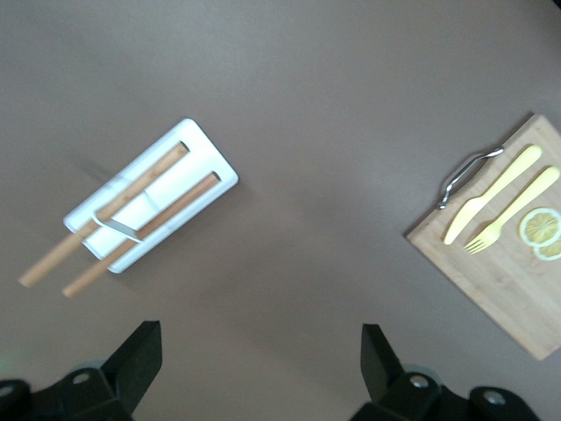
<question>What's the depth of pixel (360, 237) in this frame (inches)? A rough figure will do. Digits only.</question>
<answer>20</answer>
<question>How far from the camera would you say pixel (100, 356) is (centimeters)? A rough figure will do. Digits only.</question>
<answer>55</answer>
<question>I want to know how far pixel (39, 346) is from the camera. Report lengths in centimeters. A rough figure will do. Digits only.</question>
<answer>54</answer>
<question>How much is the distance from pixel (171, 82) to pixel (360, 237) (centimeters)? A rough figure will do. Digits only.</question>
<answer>34</answer>
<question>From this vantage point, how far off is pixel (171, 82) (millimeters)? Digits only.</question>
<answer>434</answer>
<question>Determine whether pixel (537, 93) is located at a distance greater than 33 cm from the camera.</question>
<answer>yes</answer>
